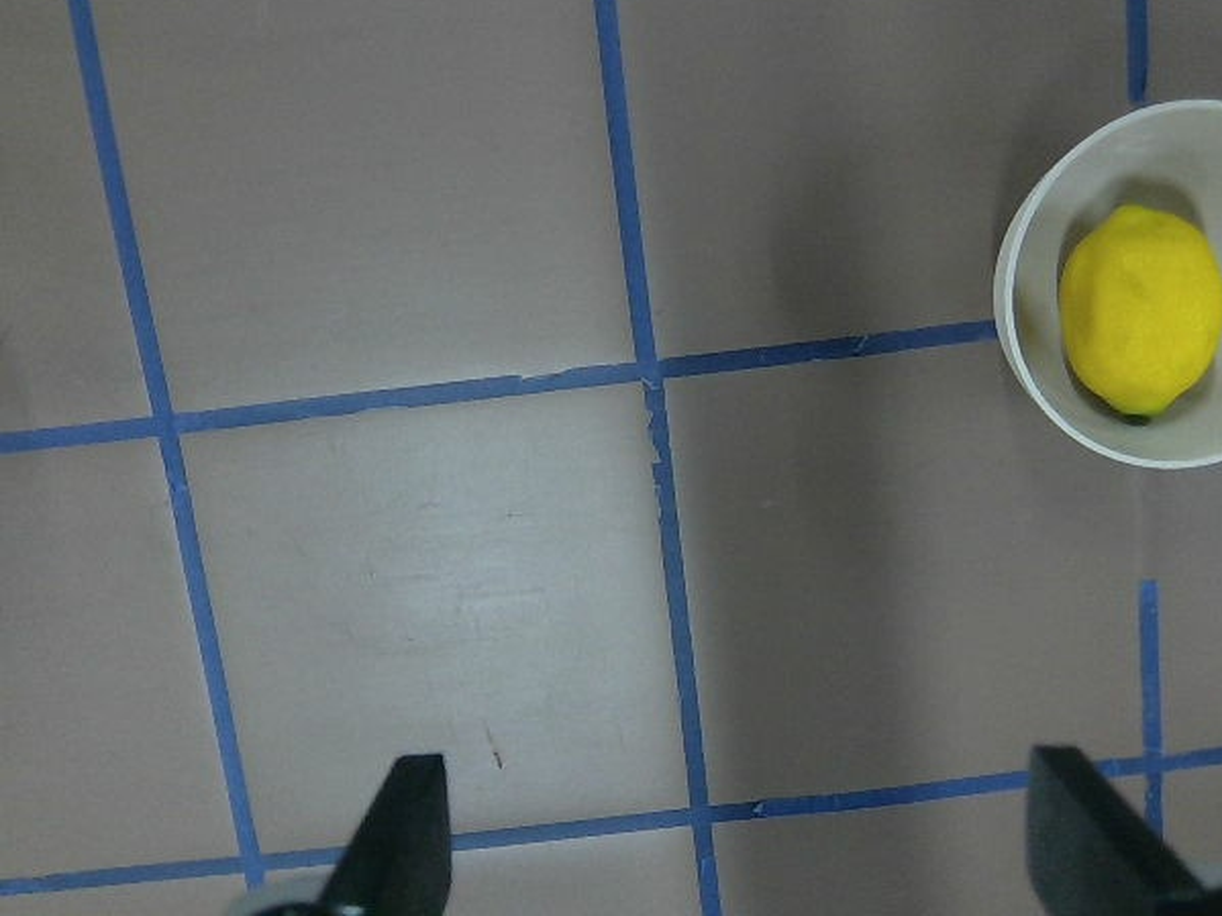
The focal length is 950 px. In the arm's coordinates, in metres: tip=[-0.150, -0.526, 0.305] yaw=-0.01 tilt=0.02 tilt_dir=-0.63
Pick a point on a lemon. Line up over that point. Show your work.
Lemon: pixel (1141, 311)
Spot straight below the gripper: (678, 467)
Error right in the image: about 0.197 m
Error up in the image: about 0.073 m
Image right, in the arm's axes = (cos(yaw), sin(yaw)) = (cos(-0.01), sin(-0.01)) = (1.000, -0.010)
Image up, in the arm's axes = (-sin(yaw), cos(yaw)) = (0.010, 1.000)
Move = error right * image right + error up * image up = 0.197 * (1.000, -0.010) + 0.073 * (0.010, 1.000) = (0.198, 0.071) m
Target = tip + move = (-0.150, -0.526) + (0.198, 0.071) = (0.048, -0.455) m
Distance to move = sqrt(0.198^2 + 0.071^2) = 0.210 m
Lined up already (within 0.02 m)? 0.210 >= 0.02, so no
